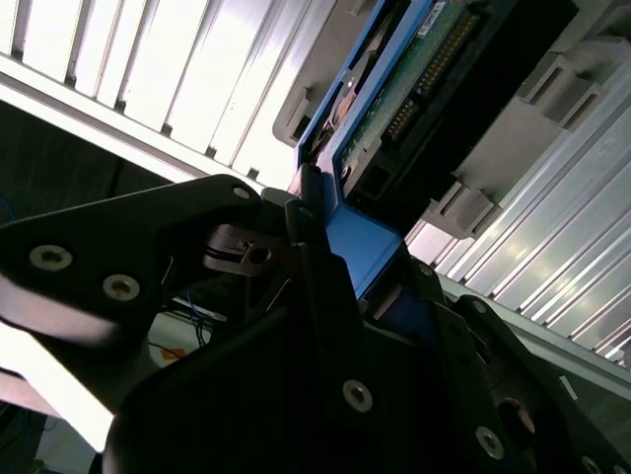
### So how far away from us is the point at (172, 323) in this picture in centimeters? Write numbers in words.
One hundred thirty-five centimetres

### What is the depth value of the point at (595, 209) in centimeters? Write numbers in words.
Thirty-six centimetres

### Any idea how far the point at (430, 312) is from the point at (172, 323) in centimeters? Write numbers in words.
One hundred thirty-eight centimetres

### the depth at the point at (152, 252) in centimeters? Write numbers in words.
Eight centimetres

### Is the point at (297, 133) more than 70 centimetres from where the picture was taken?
No

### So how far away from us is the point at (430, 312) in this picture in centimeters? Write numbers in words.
Ten centimetres

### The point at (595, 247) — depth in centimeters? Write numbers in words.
Thirty-eight centimetres

